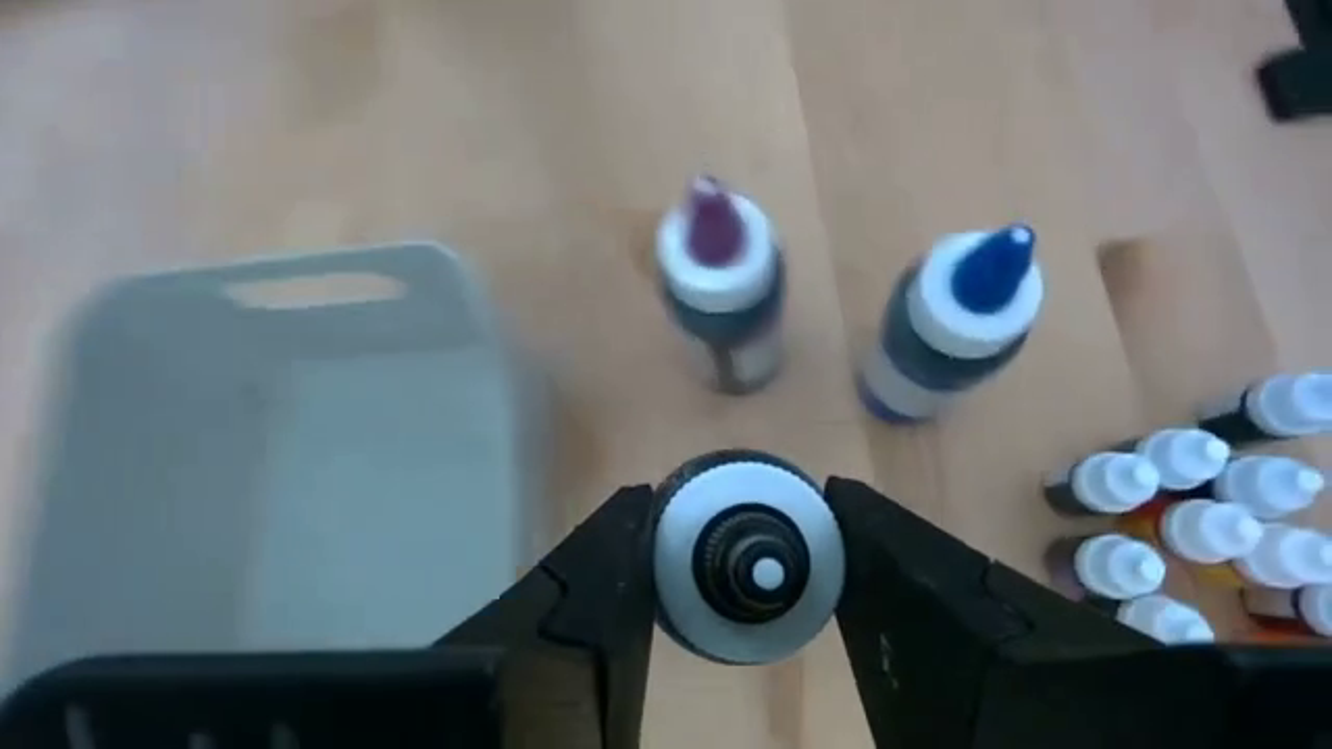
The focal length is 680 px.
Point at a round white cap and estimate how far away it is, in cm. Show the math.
Position in the image: (1116, 562)
Edge pixels: (1074, 565), (1164, 565)
Size in the image = 1164 - 1074 = 90 px
Actual size ≈ 2.5 cm
Distance from the camera = focal length · actual size / size in the image = 680 · 2.5 / 90 = 18.9 cm
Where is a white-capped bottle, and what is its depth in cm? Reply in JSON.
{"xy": [1278, 408], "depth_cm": 19.2}
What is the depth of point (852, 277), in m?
0.248
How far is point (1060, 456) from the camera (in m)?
0.223
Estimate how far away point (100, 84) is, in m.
0.327
